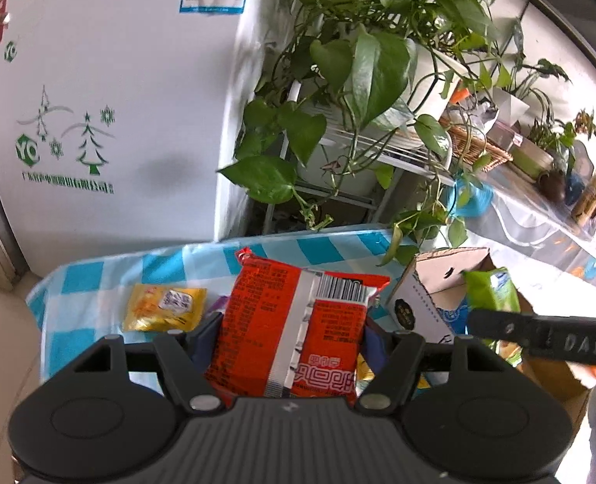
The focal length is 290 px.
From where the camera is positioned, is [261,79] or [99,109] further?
[261,79]

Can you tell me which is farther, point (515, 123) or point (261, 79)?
point (515, 123)

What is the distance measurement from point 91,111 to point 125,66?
0.08m

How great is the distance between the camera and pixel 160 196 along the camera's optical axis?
33.4 centimetres

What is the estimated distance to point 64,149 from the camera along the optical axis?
28.7 cm

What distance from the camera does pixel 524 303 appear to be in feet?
1.05

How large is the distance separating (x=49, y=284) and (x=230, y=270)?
9.62 inches

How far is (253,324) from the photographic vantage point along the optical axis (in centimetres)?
11.9

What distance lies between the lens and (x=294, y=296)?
4.95 inches

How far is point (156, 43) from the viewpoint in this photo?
0.21 m

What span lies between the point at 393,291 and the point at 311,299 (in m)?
0.24

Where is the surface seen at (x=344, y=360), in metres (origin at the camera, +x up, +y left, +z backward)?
(-0.048, -0.019, -0.109)

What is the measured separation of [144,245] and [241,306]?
332 millimetres

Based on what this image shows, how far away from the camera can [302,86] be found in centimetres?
36.3

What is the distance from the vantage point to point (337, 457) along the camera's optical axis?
4.3 cm

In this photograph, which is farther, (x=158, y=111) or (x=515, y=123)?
(x=515, y=123)

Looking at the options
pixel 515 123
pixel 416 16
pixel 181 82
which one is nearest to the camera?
pixel 416 16

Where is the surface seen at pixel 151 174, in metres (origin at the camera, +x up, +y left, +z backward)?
(0.083, 0.178, -0.315)

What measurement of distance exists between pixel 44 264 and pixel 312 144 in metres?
0.62

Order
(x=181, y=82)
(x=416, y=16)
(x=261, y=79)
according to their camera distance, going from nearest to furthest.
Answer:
(x=416, y=16) → (x=181, y=82) → (x=261, y=79)

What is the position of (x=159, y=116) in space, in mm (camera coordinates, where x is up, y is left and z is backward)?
(137, 148, -267)

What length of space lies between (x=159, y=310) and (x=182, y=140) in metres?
0.18

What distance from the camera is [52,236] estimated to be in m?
0.40
